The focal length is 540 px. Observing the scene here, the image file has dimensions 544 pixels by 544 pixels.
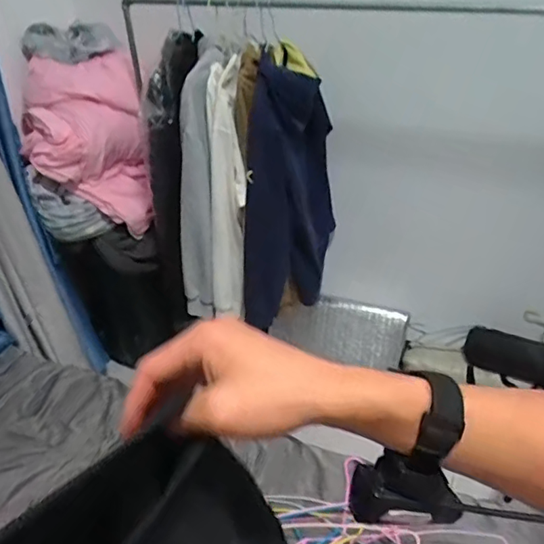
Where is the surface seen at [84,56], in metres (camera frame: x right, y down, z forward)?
(-0.619, -0.714, 1.792)

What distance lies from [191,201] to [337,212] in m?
0.66

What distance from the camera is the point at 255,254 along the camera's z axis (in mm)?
1569

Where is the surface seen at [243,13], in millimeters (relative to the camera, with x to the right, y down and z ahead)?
(-80, -720, 1509)

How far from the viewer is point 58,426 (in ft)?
4.52

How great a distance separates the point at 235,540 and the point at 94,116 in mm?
1576

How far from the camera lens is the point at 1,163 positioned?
157.3 cm

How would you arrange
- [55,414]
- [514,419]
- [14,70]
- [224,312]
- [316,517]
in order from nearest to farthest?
[514,419]
[316,517]
[55,414]
[224,312]
[14,70]

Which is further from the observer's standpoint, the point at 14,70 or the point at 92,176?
the point at 14,70

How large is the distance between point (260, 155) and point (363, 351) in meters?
0.98

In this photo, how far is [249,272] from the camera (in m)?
1.61

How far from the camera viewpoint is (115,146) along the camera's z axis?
5.775ft

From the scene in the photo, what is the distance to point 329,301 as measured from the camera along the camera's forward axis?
205.2 centimetres

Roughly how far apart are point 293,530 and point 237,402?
90.4 centimetres

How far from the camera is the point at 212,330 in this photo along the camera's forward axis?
343 millimetres

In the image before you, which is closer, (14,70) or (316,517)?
(316,517)

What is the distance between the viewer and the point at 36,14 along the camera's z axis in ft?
6.37

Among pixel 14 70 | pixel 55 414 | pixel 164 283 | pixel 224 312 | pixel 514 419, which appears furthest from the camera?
pixel 14 70

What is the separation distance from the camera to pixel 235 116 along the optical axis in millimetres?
1409

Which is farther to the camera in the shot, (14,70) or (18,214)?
(14,70)

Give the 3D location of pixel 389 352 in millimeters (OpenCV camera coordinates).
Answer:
(456, 314, 2102)

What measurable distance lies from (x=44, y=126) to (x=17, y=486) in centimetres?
102.1

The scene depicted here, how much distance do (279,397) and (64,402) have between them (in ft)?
4.18
